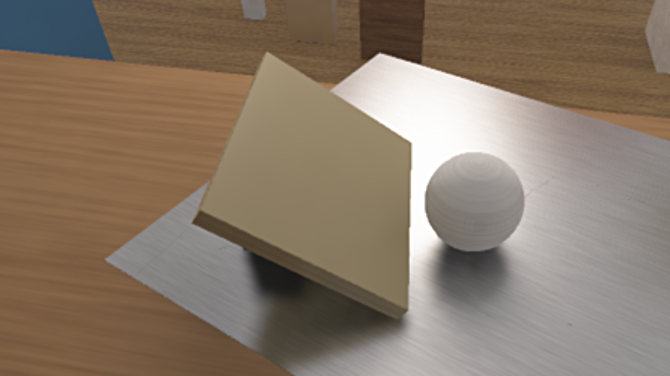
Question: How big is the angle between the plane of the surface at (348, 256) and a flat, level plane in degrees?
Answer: 35

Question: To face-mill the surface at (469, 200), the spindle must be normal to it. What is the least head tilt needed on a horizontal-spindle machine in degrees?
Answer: 41

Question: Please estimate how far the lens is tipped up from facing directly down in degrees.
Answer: 50

